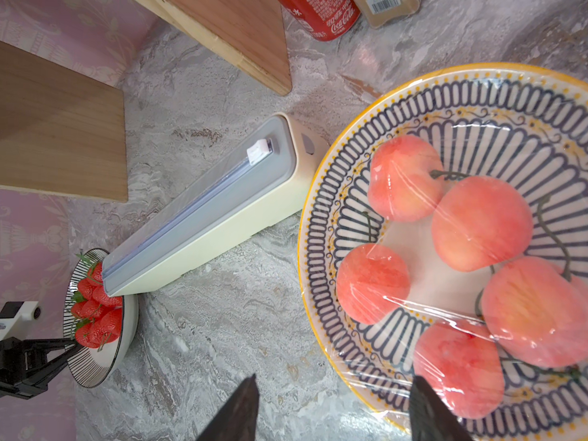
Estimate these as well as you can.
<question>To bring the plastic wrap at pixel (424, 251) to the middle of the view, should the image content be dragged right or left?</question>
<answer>left</answer>
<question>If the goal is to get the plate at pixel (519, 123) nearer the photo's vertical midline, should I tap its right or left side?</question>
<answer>right</answer>
